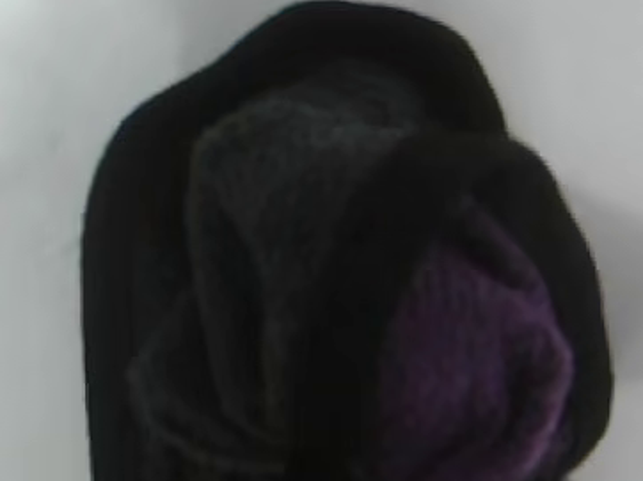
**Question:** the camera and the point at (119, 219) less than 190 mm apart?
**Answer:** Yes

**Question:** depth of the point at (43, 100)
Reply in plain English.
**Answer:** The camera is separated from the point at (43, 100) by 155 mm.

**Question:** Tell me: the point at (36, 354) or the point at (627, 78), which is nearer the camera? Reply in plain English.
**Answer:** Comparing the point at (36, 354) with the point at (627, 78), the nearer to the camera is the point at (627, 78).

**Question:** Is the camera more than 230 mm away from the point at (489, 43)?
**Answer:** No

